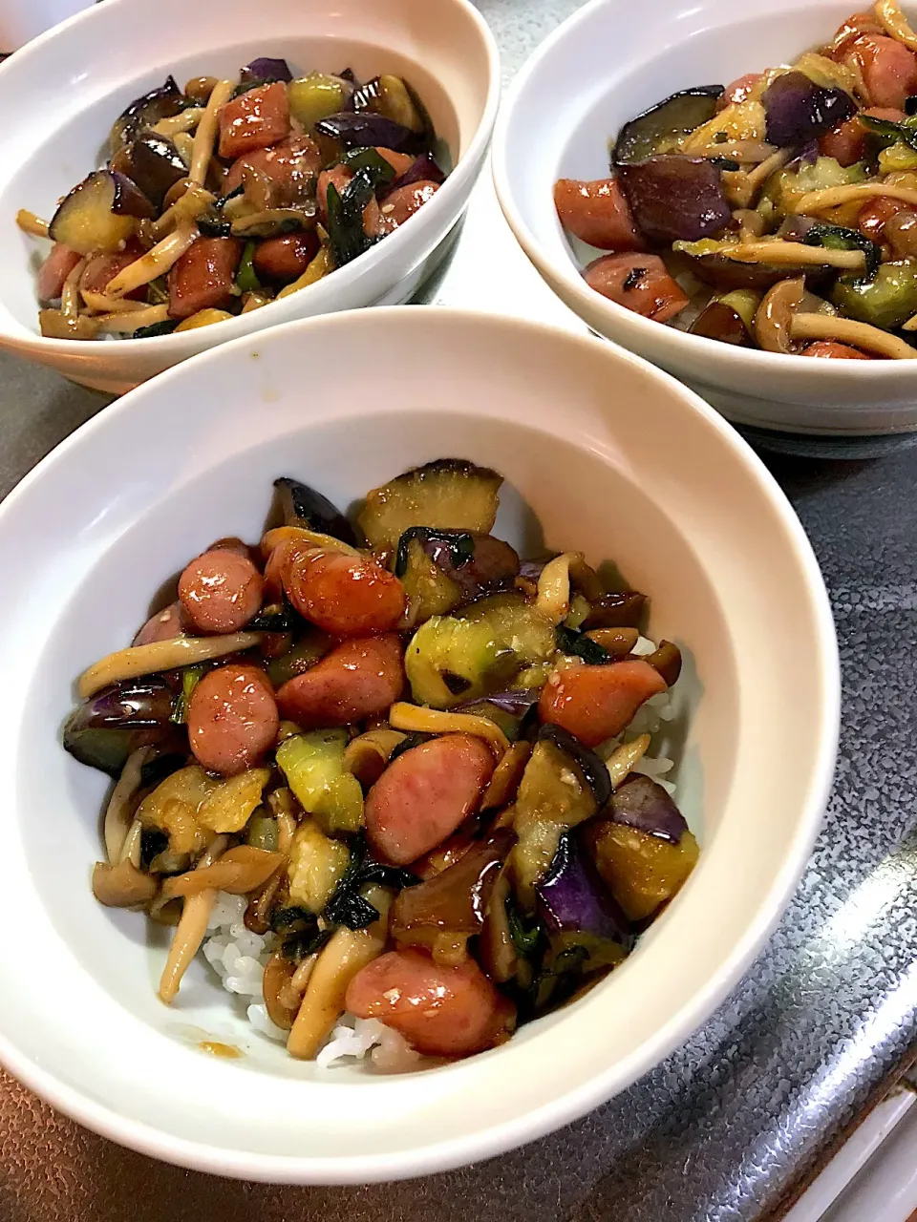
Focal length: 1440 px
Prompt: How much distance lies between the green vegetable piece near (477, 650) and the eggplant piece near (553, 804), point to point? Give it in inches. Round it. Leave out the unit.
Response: 2

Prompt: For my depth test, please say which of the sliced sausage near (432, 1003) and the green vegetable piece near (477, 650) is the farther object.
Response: green vegetable piece

